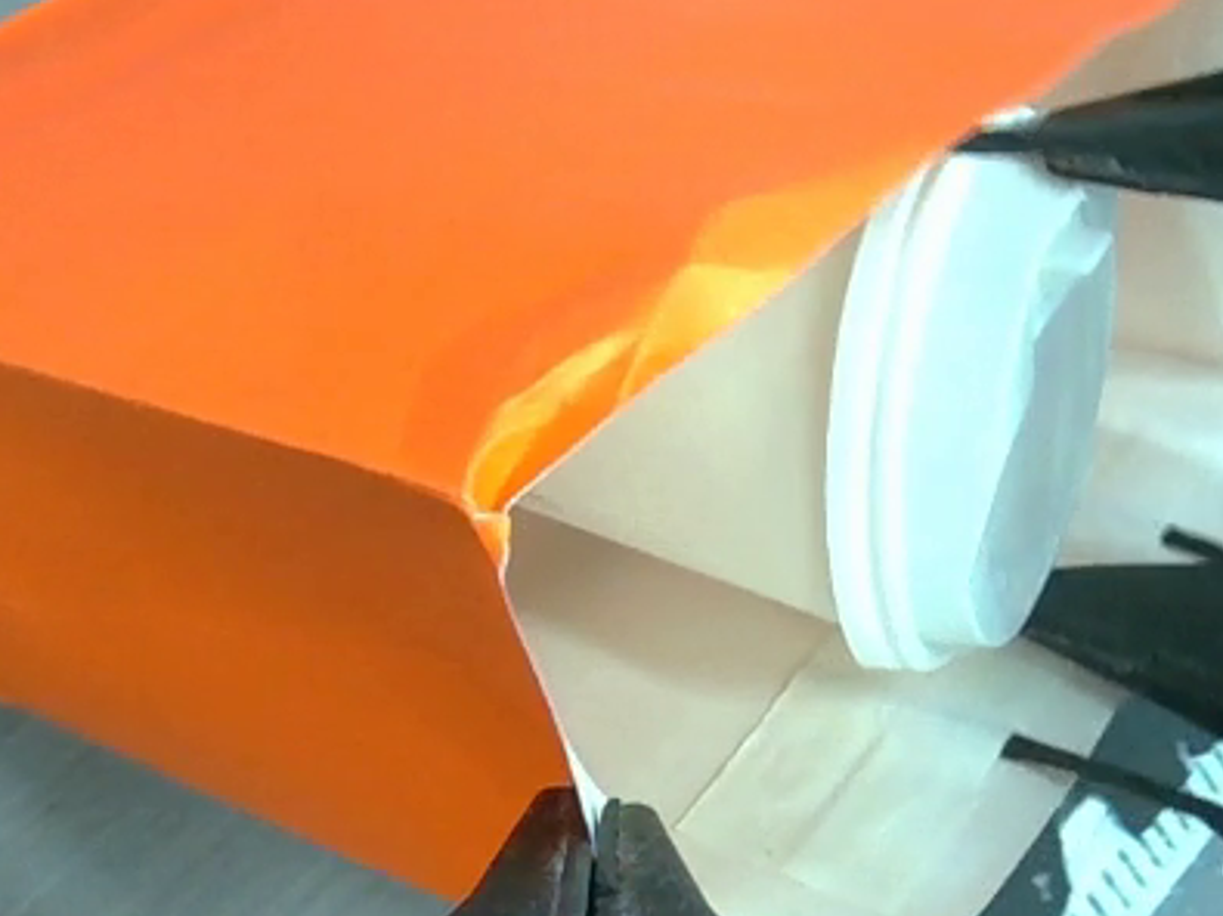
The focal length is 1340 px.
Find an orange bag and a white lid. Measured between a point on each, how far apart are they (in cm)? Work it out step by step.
Orange bag: pixel (314, 174), depth ≈ 17.4 cm
White lid: pixel (970, 366), depth ≈ 18.3 cm
Gap in the image plane ≈ 9.1 cm
Depth gap = 18.3 − 17.4 = 0.9 cm
Total distance = √(gap in the image plane² + depth gap²) = √(9.1² + 0.9²) = 9.1 cm
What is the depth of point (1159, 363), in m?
0.23
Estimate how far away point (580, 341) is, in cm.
12.7
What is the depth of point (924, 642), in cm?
20.1
